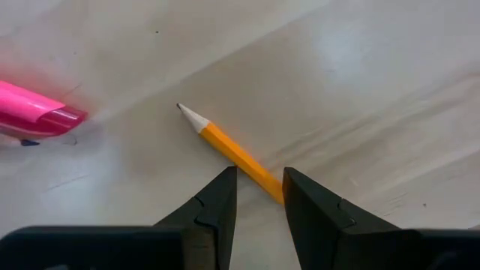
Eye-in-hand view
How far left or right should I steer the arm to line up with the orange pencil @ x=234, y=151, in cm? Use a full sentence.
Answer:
Compared with the fingertips, the orange pencil @ x=234, y=151 sits off to the side by 1.3 cm left.
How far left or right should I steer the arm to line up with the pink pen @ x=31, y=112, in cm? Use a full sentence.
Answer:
Compared with the fingertips, the pink pen @ x=31, y=112 sits off to the side by 8.9 cm left.
